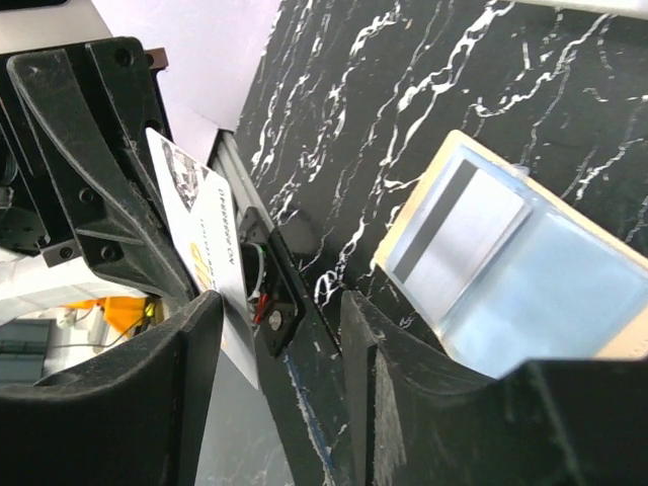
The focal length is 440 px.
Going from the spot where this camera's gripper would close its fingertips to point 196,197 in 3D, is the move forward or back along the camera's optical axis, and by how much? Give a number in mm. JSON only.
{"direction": "back", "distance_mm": 19}

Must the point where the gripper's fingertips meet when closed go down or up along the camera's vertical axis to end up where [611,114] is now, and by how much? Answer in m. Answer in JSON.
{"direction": "up", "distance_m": 0.078}

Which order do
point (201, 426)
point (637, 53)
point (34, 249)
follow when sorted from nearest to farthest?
point (201, 426) → point (637, 53) → point (34, 249)

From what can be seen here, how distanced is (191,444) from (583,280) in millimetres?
178

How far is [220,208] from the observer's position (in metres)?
0.12

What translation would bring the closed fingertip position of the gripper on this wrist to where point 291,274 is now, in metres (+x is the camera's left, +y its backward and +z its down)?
(0.018, -0.294, 0.013)

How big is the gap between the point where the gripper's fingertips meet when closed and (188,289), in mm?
40

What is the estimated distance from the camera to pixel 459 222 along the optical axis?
259mm

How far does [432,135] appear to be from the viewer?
30.5 cm

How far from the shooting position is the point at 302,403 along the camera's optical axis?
38.4 centimetres

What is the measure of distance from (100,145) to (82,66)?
1.46 inches

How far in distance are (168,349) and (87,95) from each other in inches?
5.63

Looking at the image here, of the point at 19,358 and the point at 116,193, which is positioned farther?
the point at 19,358

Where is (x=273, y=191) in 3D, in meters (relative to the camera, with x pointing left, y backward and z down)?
(0.059, -0.510, -0.059)

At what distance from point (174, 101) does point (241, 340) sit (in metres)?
0.58

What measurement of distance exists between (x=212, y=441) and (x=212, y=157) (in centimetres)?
44.1

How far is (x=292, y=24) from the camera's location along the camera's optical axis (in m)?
0.55

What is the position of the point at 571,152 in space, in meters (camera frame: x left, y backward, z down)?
(-0.121, -0.221, -0.044)

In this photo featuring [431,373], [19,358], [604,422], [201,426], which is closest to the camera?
[604,422]

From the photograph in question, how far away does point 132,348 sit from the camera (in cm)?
9.0

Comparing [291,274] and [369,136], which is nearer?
[369,136]

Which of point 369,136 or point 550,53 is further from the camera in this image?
point 369,136

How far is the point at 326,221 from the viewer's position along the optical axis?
40.1cm

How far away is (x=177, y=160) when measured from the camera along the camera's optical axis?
12.9cm

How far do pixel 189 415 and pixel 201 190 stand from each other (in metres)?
0.06

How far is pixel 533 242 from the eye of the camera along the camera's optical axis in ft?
0.73

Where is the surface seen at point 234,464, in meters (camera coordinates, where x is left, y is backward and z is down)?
(0.101, -0.484, 0.249)
